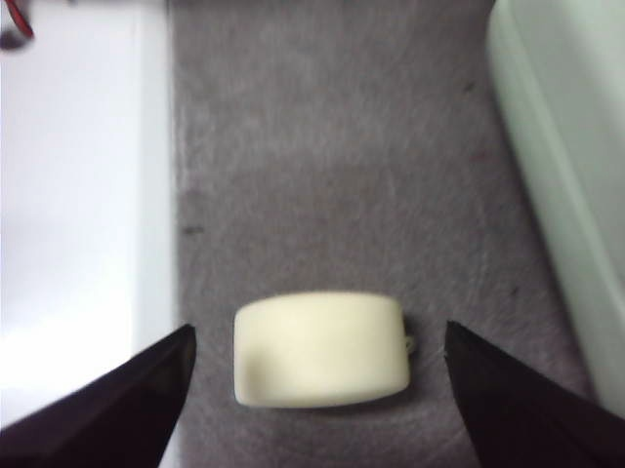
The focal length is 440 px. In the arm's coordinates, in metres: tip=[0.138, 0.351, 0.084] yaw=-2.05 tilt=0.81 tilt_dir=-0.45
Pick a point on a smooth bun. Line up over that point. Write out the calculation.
Smooth bun: at (320, 349)
Going straight down, the gripper lands at: (324, 351)
Error right in the picture ≈ -0.001 m
Error up in the picture ≈ 0.000 m
Picture right, in the arm's axes = (cos(yaw), sin(yaw)) = (cos(-2.05), sin(-2.05)) = (-0.461, -0.887)
Picture up, in the arm's axes = (-sin(yaw), cos(yaw)) = (0.887, -0.461)
Move = error right × picture right + error up × picture up = -0.001 × (-0.461, -0.887) + 0.000 × (0.887, -0.461) = (0.000, 0.001) m
Target = tip + move = (0.138, 0.351) + (0.000, 0.001) = (0.138, 0.352) m
Distance to move = √(0.000² + 0.001²) = 0.001 m
Already lined up (within 0.02 m)? 0.001 < 0.02, so yes
